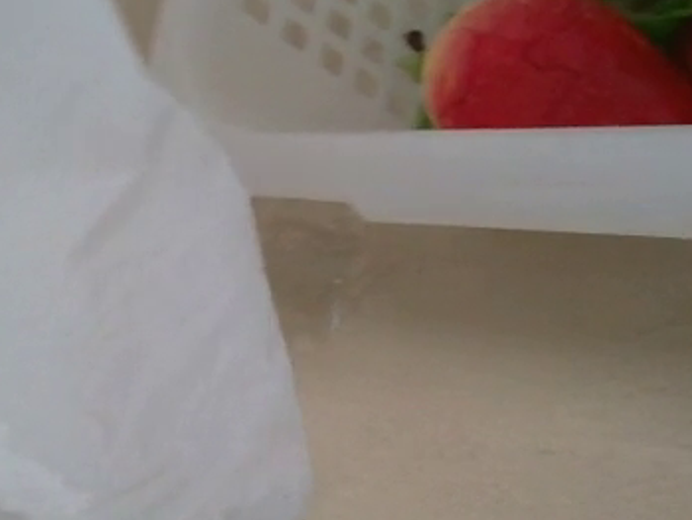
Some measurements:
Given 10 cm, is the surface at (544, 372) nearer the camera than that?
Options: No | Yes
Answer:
No
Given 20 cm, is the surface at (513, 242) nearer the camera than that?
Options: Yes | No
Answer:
No
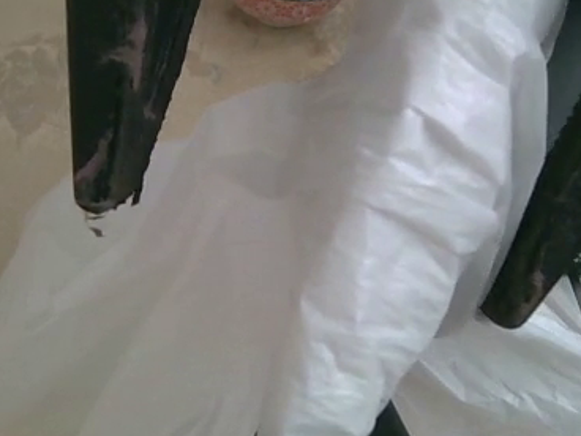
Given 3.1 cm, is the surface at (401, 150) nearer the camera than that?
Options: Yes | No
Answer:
No
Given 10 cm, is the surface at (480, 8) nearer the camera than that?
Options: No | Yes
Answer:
Yes
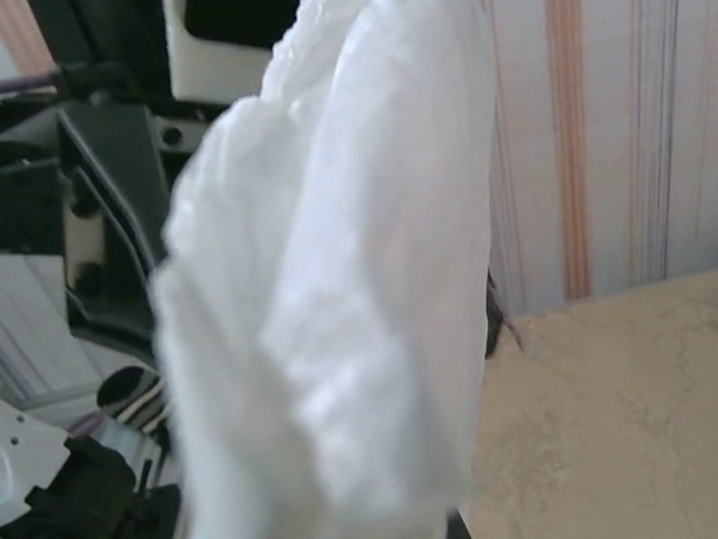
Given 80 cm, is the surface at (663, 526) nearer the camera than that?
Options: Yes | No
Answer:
Yes
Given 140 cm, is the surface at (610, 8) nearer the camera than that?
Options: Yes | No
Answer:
Yes
